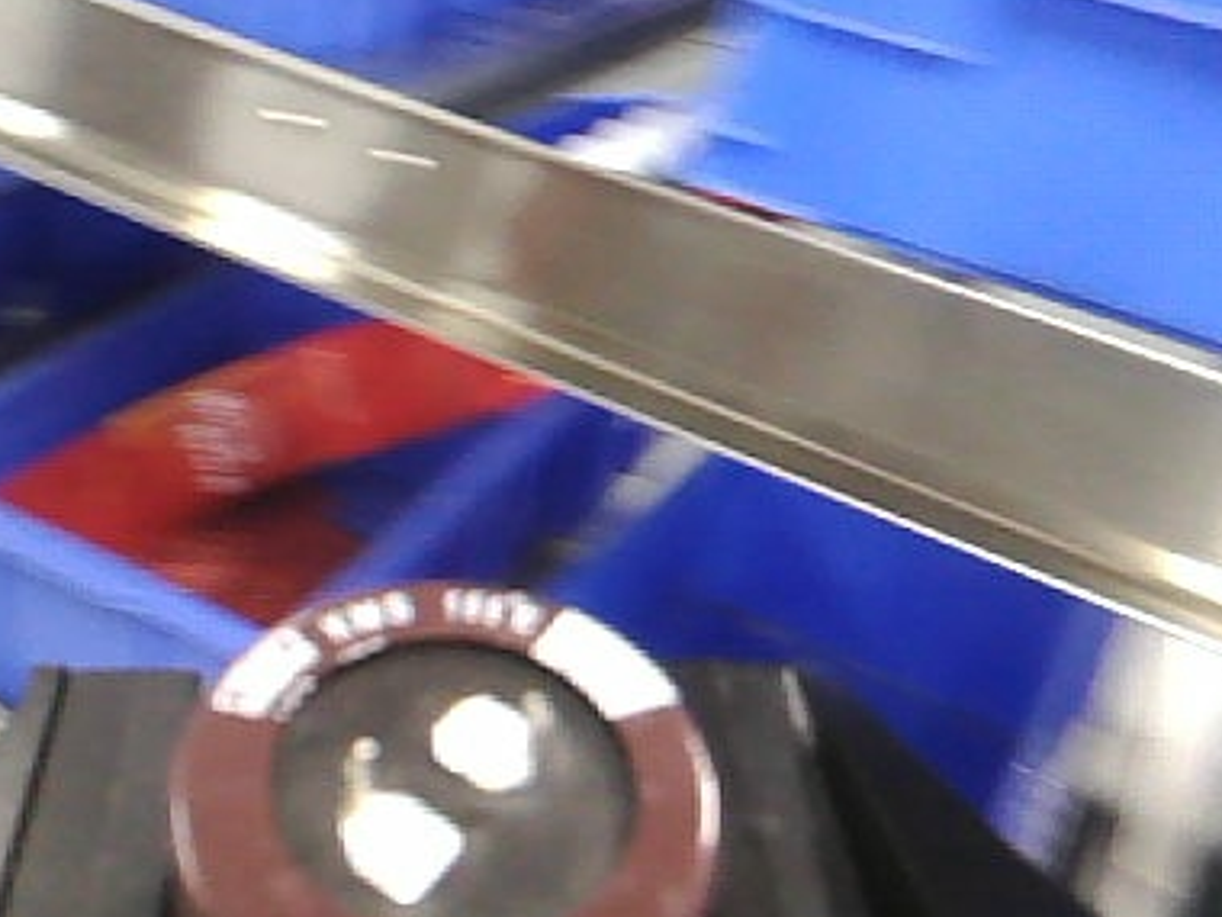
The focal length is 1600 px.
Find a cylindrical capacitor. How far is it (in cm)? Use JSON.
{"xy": [448, 789], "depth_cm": 8.7}
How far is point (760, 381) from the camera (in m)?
0.618
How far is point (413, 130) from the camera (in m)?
0.657
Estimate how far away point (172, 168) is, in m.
0.755
